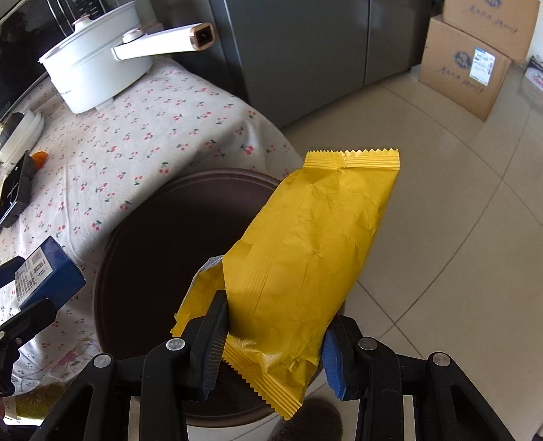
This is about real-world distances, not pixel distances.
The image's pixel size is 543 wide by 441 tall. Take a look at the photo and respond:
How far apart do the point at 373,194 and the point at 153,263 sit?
0.940 feet

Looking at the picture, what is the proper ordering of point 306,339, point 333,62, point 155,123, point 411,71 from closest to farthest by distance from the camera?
point 306,339 → point 155,123 → point 333,62 → point 411,71

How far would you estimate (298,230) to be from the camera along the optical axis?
0.095 metres

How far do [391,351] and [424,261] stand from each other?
0.448 metres

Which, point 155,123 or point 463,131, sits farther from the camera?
point 463,131

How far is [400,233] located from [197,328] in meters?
0.480

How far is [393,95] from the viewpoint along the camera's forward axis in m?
0.676

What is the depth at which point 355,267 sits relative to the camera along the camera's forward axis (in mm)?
89

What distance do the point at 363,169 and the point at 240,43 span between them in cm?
43.5

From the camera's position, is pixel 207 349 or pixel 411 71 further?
pixel 411 71

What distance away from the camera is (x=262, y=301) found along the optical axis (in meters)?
0.093

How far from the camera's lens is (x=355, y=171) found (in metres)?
0.098

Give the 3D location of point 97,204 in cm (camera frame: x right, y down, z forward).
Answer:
(-19.7, -2.5, 22.5)

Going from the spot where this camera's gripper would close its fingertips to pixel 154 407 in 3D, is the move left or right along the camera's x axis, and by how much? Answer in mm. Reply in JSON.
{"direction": "left", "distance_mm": 32}

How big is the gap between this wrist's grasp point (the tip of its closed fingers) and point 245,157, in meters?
0.203

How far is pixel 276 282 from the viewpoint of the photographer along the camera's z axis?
9.2 cm

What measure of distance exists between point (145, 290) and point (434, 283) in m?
0.510

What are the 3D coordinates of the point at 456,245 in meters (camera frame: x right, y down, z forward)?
(0.411, 0.040, 0.424)

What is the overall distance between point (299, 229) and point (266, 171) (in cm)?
23.7

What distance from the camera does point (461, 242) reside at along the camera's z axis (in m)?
0.424

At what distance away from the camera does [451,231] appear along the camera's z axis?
44.0cm

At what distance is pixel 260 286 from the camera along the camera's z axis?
0.094m

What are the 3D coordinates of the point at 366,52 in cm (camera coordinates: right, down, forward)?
(29.0, -53.1, 55.7)

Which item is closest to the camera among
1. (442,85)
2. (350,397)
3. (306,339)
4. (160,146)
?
(350,397)

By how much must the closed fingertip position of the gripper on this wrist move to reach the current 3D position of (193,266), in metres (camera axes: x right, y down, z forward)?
(-0.122, 0.026, 0.234)

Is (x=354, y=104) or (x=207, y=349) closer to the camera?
(x=207, y=349)

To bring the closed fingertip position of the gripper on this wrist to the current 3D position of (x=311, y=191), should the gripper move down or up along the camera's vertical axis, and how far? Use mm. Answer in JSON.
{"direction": "up", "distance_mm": 52}
